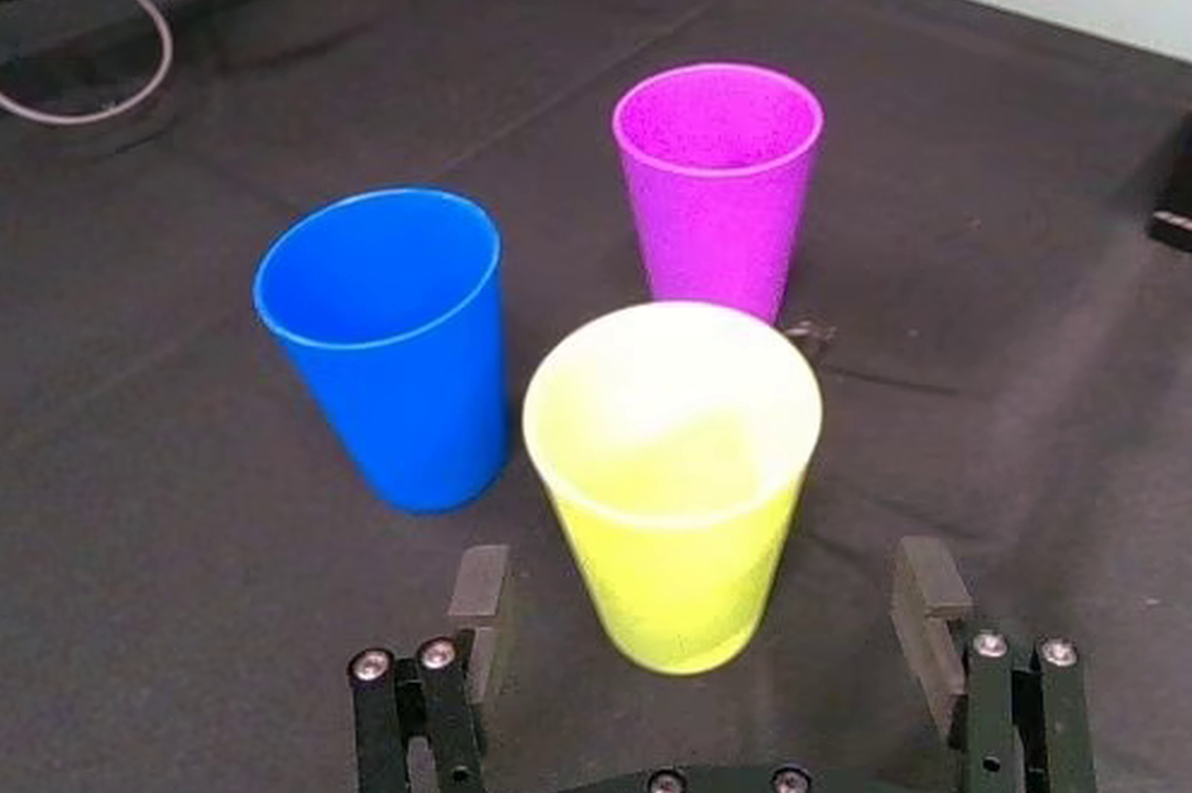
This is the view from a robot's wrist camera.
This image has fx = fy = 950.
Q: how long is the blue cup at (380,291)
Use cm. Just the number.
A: 9.1
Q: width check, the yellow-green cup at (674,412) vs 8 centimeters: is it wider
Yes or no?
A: No.
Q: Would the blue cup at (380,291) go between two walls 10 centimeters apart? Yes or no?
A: Yes.
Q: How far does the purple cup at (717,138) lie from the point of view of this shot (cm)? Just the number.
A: 33.3
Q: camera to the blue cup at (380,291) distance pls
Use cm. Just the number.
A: 28.7
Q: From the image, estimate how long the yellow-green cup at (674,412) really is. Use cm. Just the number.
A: 8.6
